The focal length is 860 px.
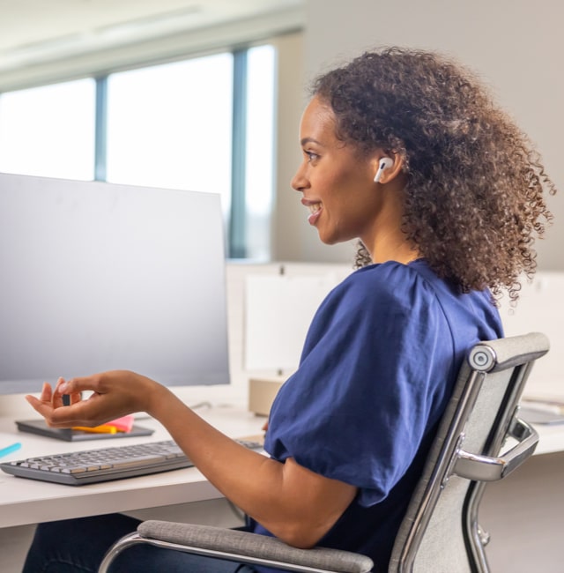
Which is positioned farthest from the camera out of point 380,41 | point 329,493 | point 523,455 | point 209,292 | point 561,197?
point 380,41

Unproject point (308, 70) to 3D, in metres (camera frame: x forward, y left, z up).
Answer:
(5.29, -0.17, 1.33)

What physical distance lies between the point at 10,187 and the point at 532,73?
250 cm

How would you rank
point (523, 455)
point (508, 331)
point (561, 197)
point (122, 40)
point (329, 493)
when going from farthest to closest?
point (122, 40)
point (561, 197)
point (508, 331)
point (523, 455)
point (329, 493)

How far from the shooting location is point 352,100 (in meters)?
1.01

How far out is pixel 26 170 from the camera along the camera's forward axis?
8039 mm

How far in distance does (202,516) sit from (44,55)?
286 inches

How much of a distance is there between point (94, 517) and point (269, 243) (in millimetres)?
5588

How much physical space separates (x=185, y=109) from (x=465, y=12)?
3.84 m

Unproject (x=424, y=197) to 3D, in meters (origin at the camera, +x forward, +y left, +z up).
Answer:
(0.97, -0.16, 0.10)

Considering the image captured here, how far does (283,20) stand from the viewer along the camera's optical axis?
6.57 meters

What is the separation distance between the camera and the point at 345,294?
2.98ft

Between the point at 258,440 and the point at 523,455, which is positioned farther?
the point at 258,440

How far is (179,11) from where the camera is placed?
677 cm

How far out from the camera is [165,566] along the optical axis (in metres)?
1.00

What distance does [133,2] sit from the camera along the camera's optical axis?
6621mm

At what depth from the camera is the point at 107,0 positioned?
6.66 metres

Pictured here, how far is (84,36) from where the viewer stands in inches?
300

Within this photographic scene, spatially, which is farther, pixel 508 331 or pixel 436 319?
pixel 508 331

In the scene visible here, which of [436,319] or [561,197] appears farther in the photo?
[561,197]

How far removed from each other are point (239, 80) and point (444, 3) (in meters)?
3.18

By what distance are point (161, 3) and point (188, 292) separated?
216 inches

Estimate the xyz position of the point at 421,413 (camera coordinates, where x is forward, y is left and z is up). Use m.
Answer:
(0.86, -0.14, -0.13)
